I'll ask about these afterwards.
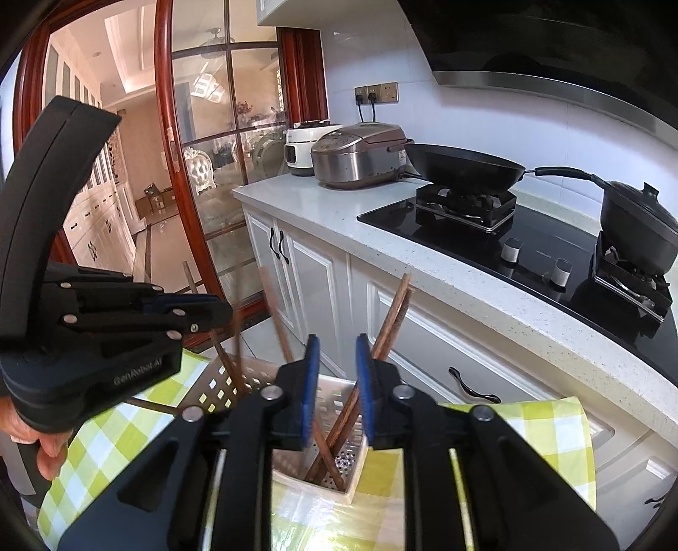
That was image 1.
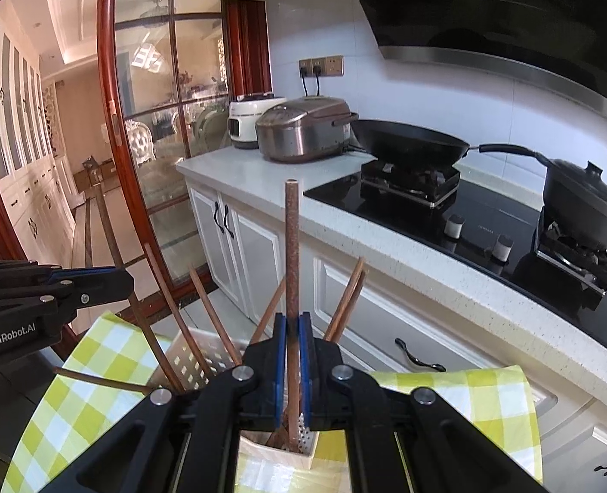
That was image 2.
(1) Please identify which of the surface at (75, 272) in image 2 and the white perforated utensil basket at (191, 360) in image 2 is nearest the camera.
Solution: surface at (75, 272) in image 2
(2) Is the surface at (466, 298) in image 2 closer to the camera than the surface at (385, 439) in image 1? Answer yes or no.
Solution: No
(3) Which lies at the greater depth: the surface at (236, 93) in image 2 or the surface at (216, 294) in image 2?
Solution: surface at (216, 294) in image 2
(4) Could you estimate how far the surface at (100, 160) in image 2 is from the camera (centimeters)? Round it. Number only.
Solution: 399
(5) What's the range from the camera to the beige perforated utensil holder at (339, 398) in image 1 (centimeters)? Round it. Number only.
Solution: 20
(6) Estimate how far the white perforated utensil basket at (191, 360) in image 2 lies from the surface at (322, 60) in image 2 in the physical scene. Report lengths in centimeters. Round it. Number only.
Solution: 118
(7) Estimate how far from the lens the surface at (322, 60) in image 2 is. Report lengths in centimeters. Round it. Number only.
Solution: 95
